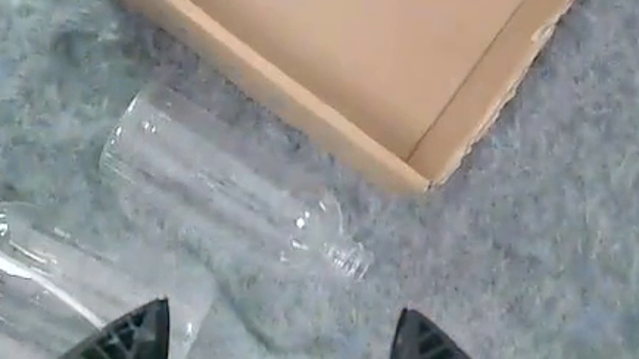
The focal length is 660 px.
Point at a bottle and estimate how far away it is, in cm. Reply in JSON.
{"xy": [181, 172], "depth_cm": 28.3}
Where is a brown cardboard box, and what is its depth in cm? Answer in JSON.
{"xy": [382, 0], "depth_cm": 28.2}
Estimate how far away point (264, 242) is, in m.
0.285
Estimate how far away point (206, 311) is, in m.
0.284
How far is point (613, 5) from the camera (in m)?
0.286
